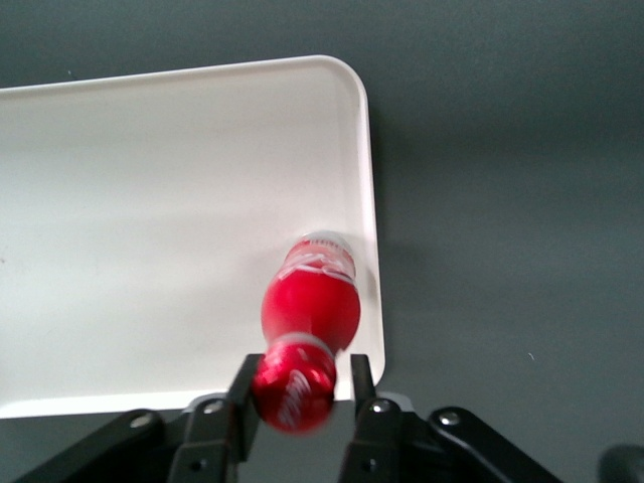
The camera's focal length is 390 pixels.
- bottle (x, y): [310, 299]
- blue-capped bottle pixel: Blue-capped bottle not found.
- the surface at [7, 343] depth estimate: 13.0 in.
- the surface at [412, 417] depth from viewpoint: 4.6 in.
